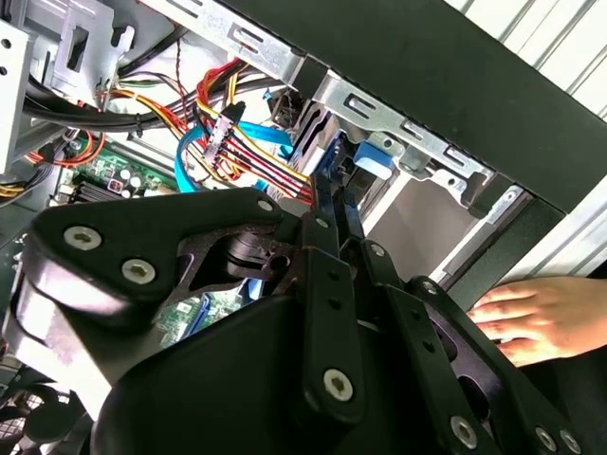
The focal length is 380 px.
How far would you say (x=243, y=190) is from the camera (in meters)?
0.114

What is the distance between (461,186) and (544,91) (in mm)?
49

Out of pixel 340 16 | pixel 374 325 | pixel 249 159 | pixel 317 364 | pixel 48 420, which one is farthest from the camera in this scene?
pixel 48 420

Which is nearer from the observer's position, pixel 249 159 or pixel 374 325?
pixel 374 325

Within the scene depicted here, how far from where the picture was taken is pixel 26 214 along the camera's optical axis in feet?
1.072

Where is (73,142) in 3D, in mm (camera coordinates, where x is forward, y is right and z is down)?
(291, -179, -65)

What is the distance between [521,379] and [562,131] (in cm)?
10.0

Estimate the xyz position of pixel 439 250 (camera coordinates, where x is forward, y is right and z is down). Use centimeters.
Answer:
(21.4, 7.8, 1.4)

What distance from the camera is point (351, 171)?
17.0 cm

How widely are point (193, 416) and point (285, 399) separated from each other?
0.017 m

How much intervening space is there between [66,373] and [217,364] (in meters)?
0.030

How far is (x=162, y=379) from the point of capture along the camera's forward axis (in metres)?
0.061

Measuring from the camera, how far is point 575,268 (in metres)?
0.402

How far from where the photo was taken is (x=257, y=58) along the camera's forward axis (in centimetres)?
13.0

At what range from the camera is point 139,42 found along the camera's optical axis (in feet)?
0.895

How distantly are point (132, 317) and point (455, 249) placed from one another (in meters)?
0.151

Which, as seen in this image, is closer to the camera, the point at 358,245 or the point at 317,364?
the point at 317,364

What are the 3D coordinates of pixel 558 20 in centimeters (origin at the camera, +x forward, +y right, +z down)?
(28.1, 19.3, -15.5)

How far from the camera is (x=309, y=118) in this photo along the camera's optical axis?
23.1 cm

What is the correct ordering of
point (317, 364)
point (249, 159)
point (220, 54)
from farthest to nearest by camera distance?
1. point (220, 54)
2. point (249, 159)
3. point (317, 364)

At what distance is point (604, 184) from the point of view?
0.350 metres

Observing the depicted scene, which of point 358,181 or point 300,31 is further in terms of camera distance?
point 358,181

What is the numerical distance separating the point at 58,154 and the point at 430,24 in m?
0.279
